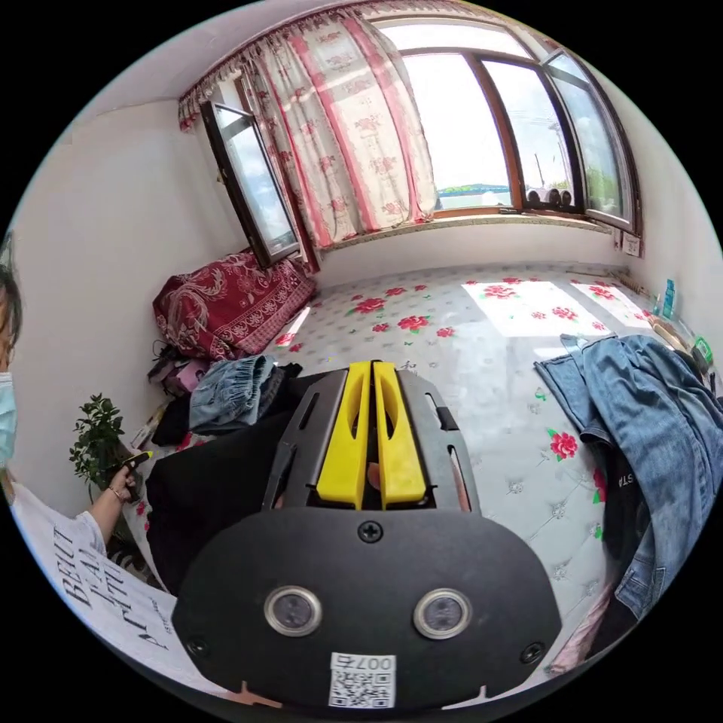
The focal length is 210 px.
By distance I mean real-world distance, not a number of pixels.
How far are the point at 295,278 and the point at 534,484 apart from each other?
1702 mm

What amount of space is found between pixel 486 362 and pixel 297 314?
126.5 cm

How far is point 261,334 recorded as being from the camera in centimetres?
120.0

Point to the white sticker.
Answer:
(362, 679)

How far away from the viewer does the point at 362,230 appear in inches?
53.36

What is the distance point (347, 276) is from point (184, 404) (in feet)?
4.393

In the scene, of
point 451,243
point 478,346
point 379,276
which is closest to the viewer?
point 478,346

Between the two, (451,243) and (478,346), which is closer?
(478,346)

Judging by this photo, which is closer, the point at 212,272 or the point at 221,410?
the point at 221,410

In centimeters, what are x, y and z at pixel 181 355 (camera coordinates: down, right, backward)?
(-7.5, -99.5, -91.1)

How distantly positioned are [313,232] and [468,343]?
127.7 centimetres

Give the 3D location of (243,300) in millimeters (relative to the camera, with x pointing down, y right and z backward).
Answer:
(-412, -716, -1117)

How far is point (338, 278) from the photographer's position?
151.2cm

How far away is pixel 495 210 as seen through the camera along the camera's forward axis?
103.9 centimetres

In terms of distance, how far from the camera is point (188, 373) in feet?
2.880

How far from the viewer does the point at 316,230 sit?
129.2cm

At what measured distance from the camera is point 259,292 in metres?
1.211

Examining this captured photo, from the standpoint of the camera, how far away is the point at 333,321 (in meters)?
1.182
